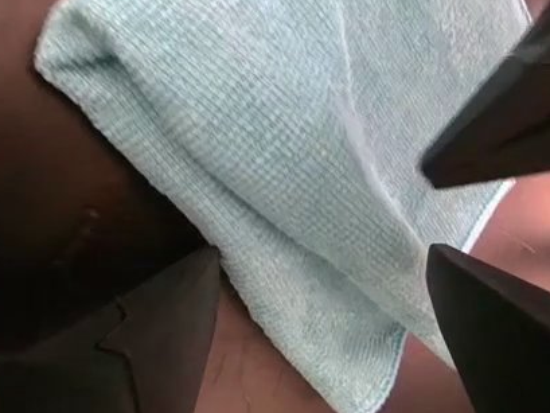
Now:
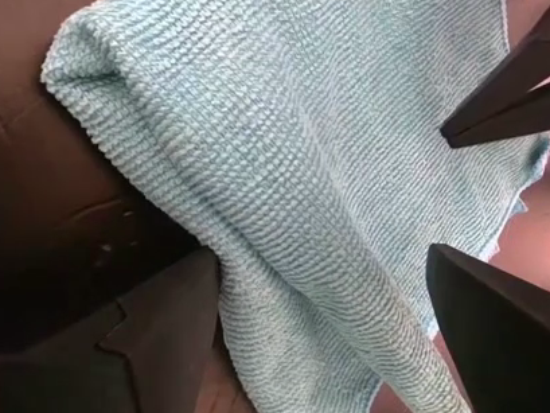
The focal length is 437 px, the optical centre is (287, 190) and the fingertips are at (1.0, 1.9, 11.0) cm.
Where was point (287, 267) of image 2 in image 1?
[301, 234]
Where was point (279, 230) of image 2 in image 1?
[290, 202]
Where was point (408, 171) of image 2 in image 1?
[420, 119]
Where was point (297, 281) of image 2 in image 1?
[312, 246]
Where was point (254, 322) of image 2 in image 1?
[273, 288]
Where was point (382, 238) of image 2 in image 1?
[402, 187]
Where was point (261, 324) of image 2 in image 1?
[280, 289]
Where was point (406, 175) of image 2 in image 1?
[419, 123]
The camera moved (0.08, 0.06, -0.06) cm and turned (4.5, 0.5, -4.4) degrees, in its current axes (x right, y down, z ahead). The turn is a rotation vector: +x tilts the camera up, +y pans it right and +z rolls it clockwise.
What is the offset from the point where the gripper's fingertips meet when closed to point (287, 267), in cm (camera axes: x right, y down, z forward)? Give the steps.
In image 1: (301, 234)
Lens distortion: small
With the camera's turn undone = (301, 234) rotated by (-4.5, -0.5, 4.4) degrees = (293, 270)
Parallax in x = 293 − 287 = 6 px, too small to triangulate
Depth by eye ≈ 10.6 cm
Right of the camera = (x − centre x) × depth ÷ focal length = (287 − 287) × 10.6 ÷ 437 = 0.0 cm
Down from the camera = (y − centre y) × depth ÷ focal length = (267 − 190) × 10.6 ÷ 437 = 1.9 cm
Offset = (right, down, depth) − fingertips = (0.0, 1.9, 10.6) − (1.0, 1.9, 11.0) = (-1.0, 0.0, -0.4) cm
Would closing now pinch that exact spot? yes
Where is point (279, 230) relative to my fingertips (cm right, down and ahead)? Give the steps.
In image 1: (290, 202)
Lens distortion: small
With the camera's turn undone = (290, 202) rotated by (-4.5, -0.5, 4.4) degrees = (284, 237)
Parallax in y = 237 − 230 = 7 px, too small to triangulate
Depth by eye ≈ 10.0 cm
Right of the camera = (x − centre x) × depth ÷ focal length = (279 − 287) × 10.0 ÷ 437 = -0.2 cm
Down from the camera = (y − centre y) × depth ÷ focal length = (230 − 190) × 10.0 ÷ 437 = 0.9 cm
Offset = (right, down, depth) − fingertips = (-0.2, 0.9, 10.0) − (1.0, 1.9, 11.0) = (-1.2, -1.0, -1.0) cm
Would closing now pinch that exact spot? maybe
